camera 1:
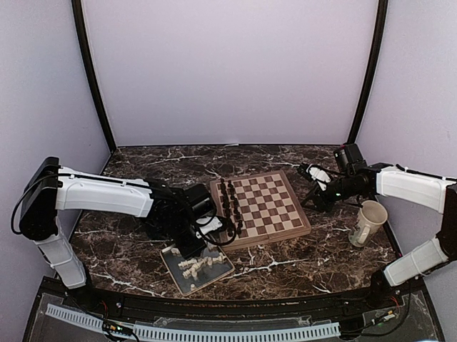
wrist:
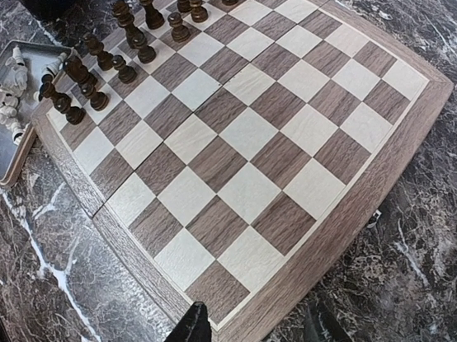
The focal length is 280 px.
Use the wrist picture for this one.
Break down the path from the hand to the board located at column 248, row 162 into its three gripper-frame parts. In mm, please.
left: 7 / up: 10 / forward: 112
